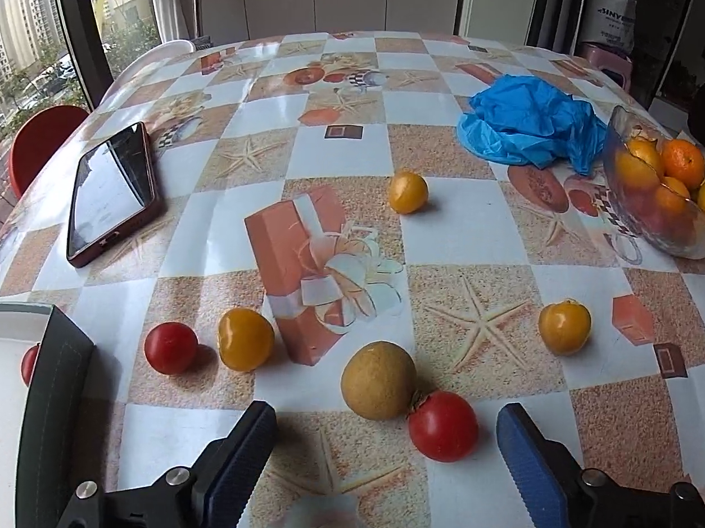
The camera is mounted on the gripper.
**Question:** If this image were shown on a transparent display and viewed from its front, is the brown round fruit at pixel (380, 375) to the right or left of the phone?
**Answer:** right

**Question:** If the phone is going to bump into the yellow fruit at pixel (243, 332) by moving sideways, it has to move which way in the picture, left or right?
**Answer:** right

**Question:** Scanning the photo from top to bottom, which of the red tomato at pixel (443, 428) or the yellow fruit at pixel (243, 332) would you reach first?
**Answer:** the yellow fruit

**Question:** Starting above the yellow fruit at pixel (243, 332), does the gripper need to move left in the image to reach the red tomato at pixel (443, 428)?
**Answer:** no

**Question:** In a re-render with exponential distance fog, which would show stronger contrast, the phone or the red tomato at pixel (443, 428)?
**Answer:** the red tomato

